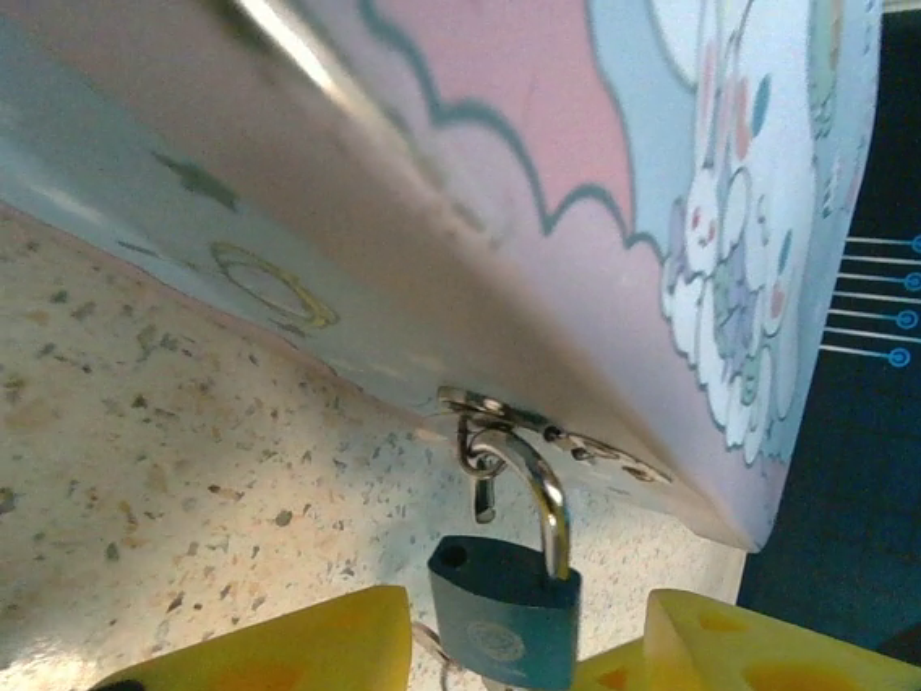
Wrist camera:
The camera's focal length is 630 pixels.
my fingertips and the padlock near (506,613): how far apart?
0.5 centimetres
